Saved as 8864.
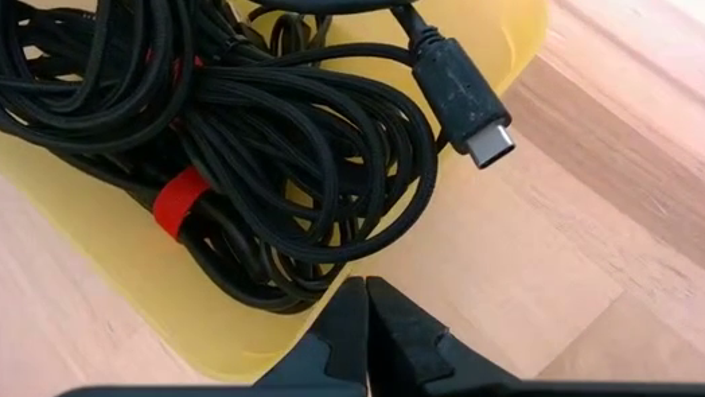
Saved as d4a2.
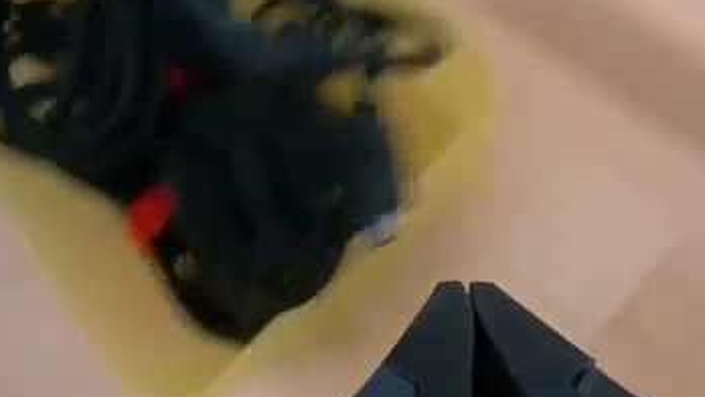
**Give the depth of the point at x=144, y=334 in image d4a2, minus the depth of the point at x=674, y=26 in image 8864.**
3.0 inches

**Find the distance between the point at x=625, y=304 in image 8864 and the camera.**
Around 6.3 inches

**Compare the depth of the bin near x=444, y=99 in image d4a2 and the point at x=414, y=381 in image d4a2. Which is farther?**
The bin near x=444, y=99 in image d4a2

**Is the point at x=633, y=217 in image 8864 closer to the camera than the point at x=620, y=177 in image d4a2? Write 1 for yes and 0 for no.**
1

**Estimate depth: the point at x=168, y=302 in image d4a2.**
Around 10.0 inches

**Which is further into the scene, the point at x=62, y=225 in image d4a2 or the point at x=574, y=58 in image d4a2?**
The point at x=62, y=225 in image d4a2

